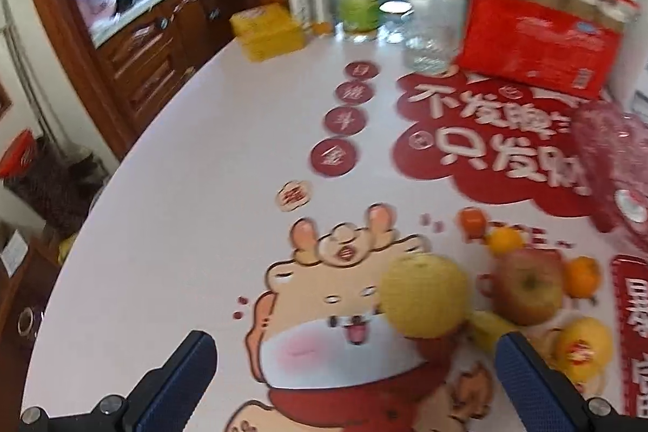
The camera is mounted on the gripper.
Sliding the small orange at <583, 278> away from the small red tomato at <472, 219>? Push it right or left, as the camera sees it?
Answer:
right
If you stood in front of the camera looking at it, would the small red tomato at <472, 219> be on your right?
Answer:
no
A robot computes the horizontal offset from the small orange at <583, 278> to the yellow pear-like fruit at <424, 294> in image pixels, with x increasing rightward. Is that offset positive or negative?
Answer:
negative
